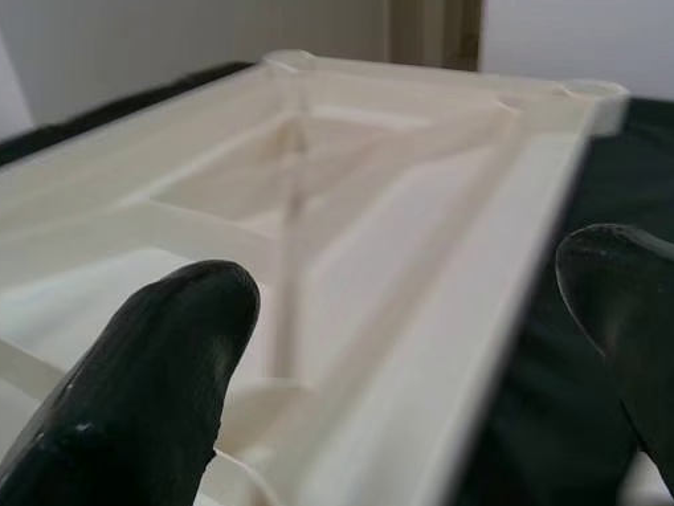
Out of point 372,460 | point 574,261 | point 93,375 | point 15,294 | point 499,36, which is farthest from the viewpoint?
point 499,36

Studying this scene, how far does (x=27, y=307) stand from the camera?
0.824ft

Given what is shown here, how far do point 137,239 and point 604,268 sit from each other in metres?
0.27

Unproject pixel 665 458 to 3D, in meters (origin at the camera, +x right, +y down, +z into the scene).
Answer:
(0.045, 0.028, 0.072)

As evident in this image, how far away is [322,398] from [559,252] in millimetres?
116

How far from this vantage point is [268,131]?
454 millimetres

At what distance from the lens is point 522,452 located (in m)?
0.18

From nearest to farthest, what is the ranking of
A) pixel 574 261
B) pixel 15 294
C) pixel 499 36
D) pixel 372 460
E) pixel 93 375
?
pixel 93 375, pixel 574 261, pixel 372 460, pixel 15 294, pixel 499 36

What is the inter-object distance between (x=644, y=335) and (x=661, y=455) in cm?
1.6

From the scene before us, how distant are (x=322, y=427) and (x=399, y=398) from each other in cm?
2.9

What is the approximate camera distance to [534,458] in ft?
0.59

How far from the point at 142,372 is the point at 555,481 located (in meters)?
0.15

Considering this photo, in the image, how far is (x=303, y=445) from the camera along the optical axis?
0.17 m

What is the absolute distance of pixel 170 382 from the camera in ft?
0.22

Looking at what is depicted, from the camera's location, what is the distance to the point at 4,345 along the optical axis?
0.700ft

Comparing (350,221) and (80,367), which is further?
(350,221)

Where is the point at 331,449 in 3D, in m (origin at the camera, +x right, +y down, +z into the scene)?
(-0.001, 0.061, 0.170)

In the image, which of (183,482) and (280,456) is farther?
(280,456)

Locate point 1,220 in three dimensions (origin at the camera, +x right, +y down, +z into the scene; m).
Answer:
(-0.187, -0.019, 0.305)

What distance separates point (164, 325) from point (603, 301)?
6.8 cm

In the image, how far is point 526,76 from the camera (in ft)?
1.61

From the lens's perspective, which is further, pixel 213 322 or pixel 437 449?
pixel 437 449

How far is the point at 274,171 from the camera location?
39.2cm
